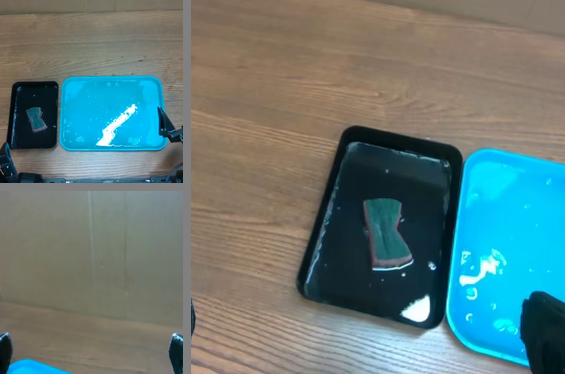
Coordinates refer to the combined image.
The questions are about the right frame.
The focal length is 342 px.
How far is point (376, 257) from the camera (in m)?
0.461
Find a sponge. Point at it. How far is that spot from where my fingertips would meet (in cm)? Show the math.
Where the fingertips would meet: at (355, 307), depth ≈ 9.5 cm
Sponge: at (385, 235), depth ≈ 47.6 cm
Forward = object depth - fingertip depth = 47.6 - 9.5 = 38.1 cm
Right of the fingertips ≈ 3.8 cm
Down from the fingertips ≈ 3.4 cm
Distance = √(forward² + right² + down²) = √(38.1² + 3.8² + 3.4²) = 38.4 cm
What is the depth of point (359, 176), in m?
0.523
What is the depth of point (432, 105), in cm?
60.1
